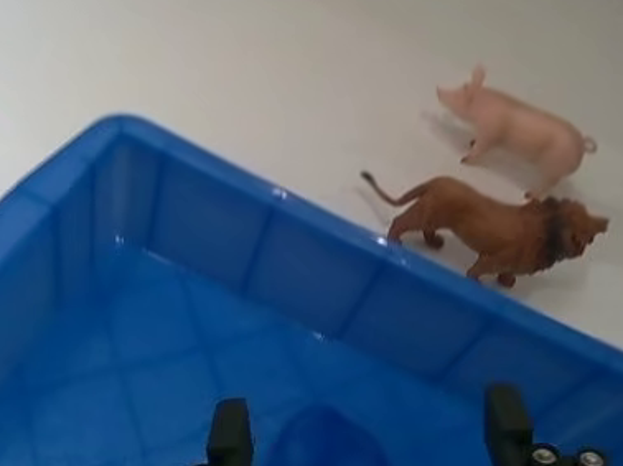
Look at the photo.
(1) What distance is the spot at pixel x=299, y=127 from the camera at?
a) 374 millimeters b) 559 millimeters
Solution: a
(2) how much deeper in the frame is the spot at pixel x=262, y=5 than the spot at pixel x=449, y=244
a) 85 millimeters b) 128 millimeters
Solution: a
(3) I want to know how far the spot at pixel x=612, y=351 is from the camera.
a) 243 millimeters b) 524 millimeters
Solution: a
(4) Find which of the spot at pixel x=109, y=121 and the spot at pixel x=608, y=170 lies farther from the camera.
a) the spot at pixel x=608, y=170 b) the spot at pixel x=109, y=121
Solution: a
